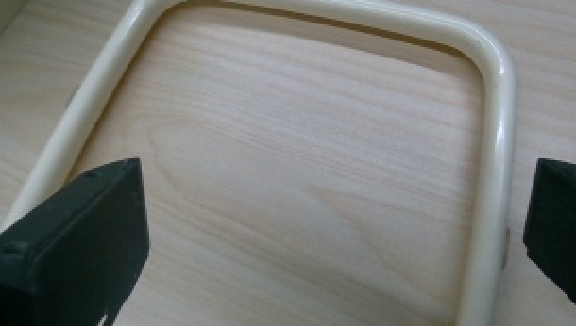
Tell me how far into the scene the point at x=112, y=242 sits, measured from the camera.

Close to 3.0 inches.

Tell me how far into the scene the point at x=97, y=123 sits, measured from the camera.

Close to 6.8 inches.

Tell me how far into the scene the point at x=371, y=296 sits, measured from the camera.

Close to 5.5 inches.

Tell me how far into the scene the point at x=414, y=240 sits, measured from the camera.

Close to 5.7 inches.

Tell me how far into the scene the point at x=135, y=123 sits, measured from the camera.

Close to 6.8 inches.

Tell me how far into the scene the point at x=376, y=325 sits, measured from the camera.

Close to 5.3 inches.

